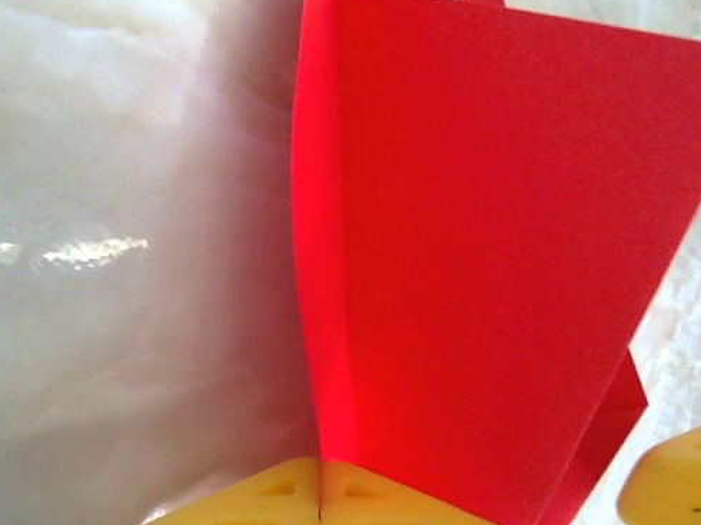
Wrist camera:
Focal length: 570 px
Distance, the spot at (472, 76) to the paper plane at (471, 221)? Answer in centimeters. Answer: 2.3 centimeters
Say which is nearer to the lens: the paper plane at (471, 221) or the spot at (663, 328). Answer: the paper plane at (471, 221)
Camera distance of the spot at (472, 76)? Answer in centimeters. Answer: 9.0 centimeters
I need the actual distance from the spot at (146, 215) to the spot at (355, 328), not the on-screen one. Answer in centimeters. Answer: 4.2 centimeters
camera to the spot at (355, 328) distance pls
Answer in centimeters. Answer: 10.5 centimeters
